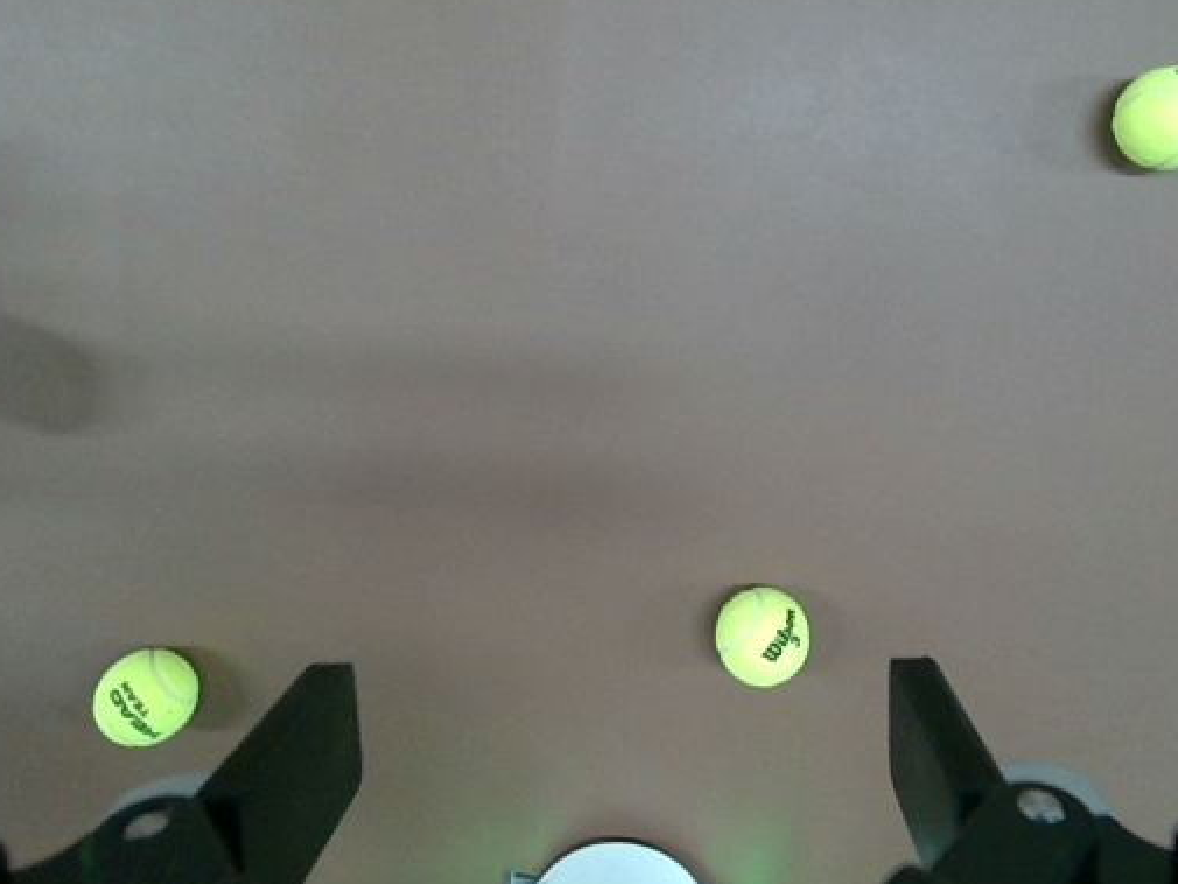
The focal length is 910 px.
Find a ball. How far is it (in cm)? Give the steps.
Pixel: (1169, 113)
Edges: (1169, 66), (1169, 169)
Size in the image = 169 - 66 = 103 px
Actual size ~ 6.6 cm
Distance from the camera = focal length * actual size / size in the image = 910 * 6.6 / 103 = 58.3 cm
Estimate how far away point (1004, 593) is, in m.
0.69
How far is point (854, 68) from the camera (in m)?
0.63
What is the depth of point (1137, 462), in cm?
67.1
